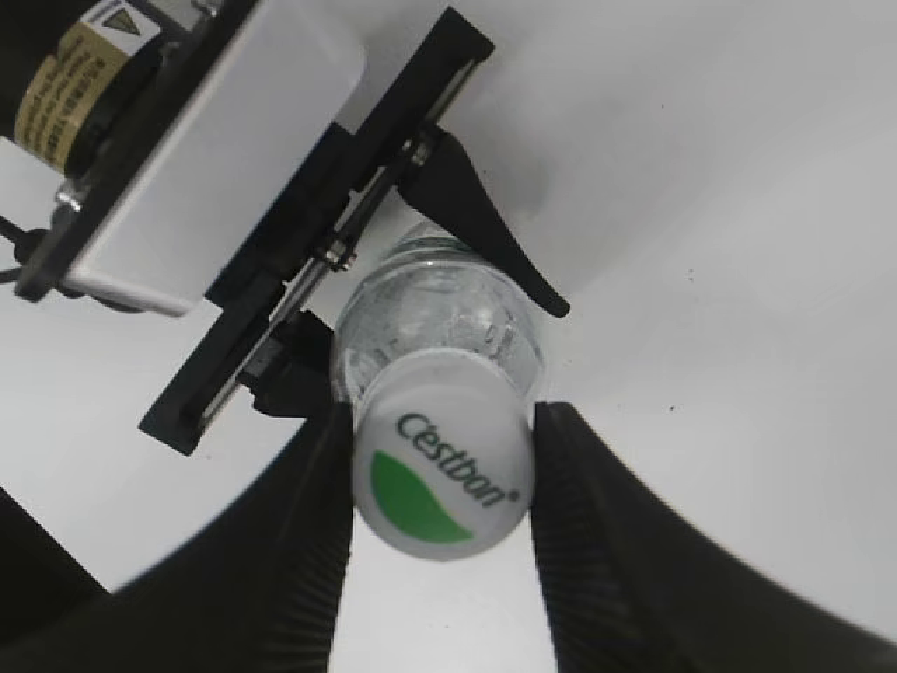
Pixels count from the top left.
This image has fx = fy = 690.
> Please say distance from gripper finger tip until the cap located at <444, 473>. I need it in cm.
0.7 cm.
